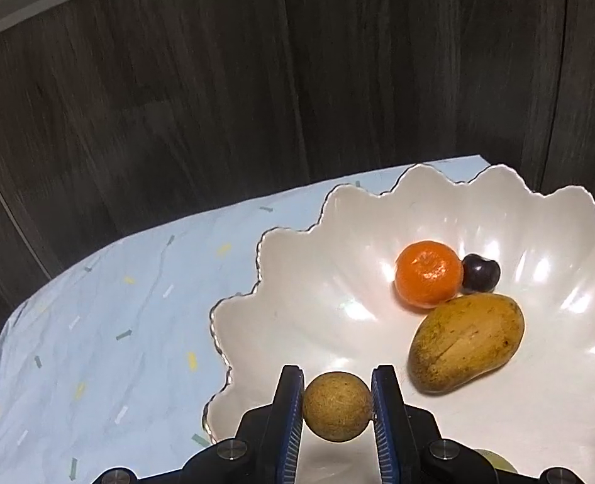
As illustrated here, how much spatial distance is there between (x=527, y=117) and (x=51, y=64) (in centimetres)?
50.6

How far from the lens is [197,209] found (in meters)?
0.53

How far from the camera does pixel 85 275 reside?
1.136 ft

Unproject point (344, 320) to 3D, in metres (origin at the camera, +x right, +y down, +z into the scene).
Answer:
(0.030, 0.051, 0.245)

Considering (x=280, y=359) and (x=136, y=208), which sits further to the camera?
(x=136, y=208)

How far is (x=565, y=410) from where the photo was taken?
0.17 m

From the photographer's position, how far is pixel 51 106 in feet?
1.09

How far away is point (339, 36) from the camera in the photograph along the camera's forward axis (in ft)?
1.52

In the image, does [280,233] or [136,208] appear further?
[136,208]

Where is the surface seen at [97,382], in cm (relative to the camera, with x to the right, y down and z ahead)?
(-15.1, 9.9, 24.6)

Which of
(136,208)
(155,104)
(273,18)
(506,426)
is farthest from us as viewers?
(273,18)

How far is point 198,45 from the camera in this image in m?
0.43

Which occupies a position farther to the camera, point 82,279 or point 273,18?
point 273,18

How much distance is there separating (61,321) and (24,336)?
4.7 cm

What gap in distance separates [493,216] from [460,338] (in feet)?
0.37

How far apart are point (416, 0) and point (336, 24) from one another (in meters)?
0.13

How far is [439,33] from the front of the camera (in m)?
0.37

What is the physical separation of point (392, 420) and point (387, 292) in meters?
0.18

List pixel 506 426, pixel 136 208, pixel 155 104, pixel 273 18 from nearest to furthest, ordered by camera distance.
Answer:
1. pixel 506 426
2. pixel 155 104
3. pixel 136 208
4. pixel 273 18

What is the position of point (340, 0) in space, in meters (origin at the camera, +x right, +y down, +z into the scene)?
(0.047, -0.313, 0.429)

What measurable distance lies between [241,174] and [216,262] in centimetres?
26.7

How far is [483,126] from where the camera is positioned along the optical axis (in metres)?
0.40

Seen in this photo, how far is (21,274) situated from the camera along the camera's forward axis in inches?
14.36
